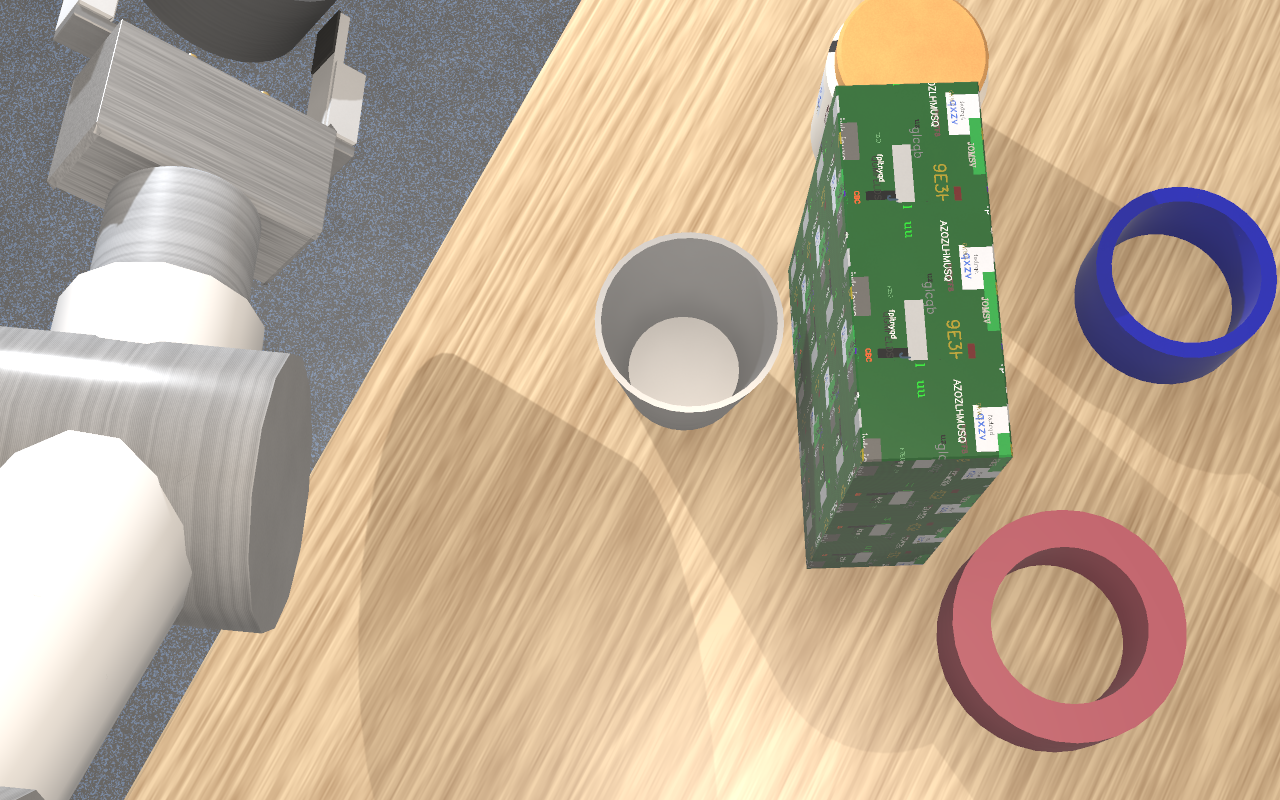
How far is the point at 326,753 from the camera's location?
0.939m

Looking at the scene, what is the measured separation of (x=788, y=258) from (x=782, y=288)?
1.7 cm

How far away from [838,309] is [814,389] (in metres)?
0.106

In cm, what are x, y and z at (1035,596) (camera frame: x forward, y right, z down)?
(96.4, 20.1, 10.0)

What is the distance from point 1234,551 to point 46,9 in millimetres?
1439

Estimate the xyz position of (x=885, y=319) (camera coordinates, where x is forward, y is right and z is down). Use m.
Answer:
(0.760, 0.098, -0.032)

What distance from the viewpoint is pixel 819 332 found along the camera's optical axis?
2.870 feet

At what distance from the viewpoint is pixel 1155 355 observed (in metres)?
0.957

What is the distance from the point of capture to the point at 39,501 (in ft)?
1.989

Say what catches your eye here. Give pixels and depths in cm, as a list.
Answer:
- cup (688, 327): 99.7 cm

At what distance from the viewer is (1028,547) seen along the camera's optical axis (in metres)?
0.922

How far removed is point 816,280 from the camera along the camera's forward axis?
880 millimetres

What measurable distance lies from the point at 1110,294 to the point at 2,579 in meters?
0.588

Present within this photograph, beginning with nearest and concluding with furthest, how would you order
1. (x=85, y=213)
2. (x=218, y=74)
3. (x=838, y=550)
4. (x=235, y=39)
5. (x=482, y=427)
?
(x=218, y=74)
(x=235, y=39)
(x=838, y=550)
(x=482, y=427)
(x=85, y=213)

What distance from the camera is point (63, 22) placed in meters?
0.771

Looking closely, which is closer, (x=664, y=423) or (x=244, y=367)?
(x=244, y=367)

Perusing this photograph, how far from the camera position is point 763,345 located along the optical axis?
0.938 metres

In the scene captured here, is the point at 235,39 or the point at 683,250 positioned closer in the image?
the point at 235,39
